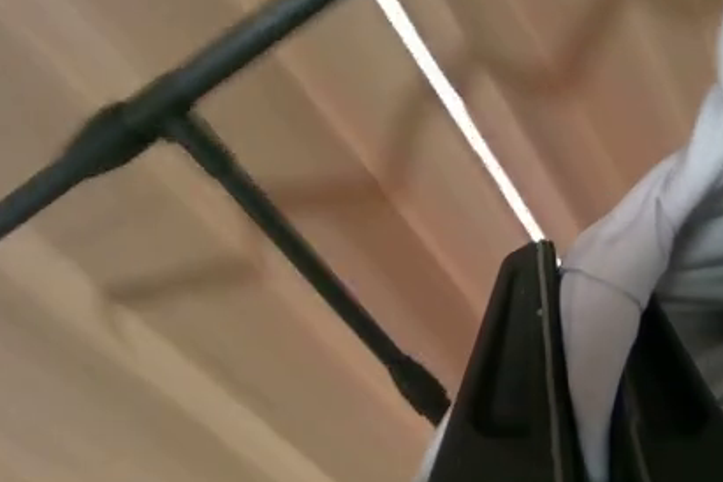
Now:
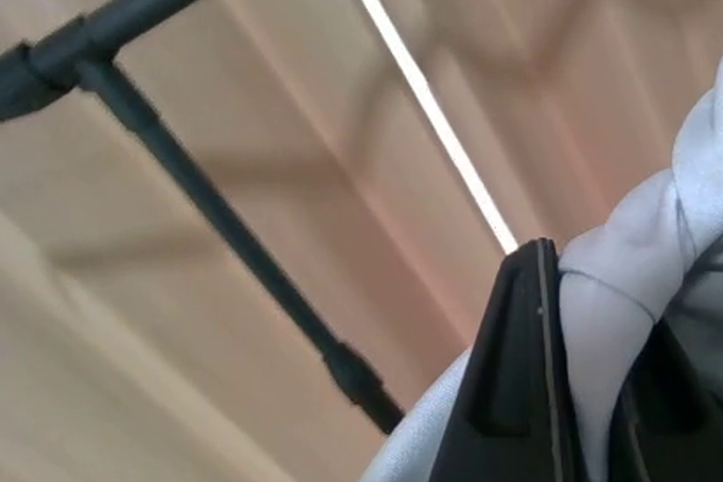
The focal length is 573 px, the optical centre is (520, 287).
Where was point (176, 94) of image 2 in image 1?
[220, 127]
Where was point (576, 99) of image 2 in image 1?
[603, 102]
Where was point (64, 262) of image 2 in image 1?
[120, 296]
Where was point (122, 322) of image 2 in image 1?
[177, 350]
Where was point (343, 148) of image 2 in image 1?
[381, 167]
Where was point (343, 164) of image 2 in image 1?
[380, 181]
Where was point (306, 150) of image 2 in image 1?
[347, 171]
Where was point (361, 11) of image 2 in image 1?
[395, 35]
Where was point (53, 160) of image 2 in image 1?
[108, 201]
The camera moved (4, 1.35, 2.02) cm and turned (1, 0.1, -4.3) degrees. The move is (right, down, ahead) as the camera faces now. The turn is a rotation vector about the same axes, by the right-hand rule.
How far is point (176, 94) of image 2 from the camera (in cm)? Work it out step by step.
In image 1: (220, 127)
Lens distortion: small
Without the rotation = (220, 127) rotated by (-1, -0.1, 4.3) degrees = (233, 116)
Parallax in x = 233 - 176 = 57 px
Pixels from centre = 233 - 520 = -287 px
Depth = (focal length · move right - pixels from centre · move ahead) / parallax = (573 · 4 - (-287) · 2.02) / 57 = (2292 - (-579.74)) / 57 = 2871.74 / 57 = 50.4 cm
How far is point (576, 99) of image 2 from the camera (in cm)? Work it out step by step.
In image 1: (603, 102)
Lens distortion: small
Without the rotation = (603, 102) rotated by (-1, -0.1, 4.3) degrees = (615, 120)
Parallax in x = 615 - 576 = 39 px
Pixels from centre = 615 - 520 = 95 px
Depth = (focal length · move right - pixels from centre · move ahead) / parallax = (573 · 4 - 95 · 2.02) / 39 = (2292 - 191.9) / 39 = 2100.1 / 39 = 53.8 cm
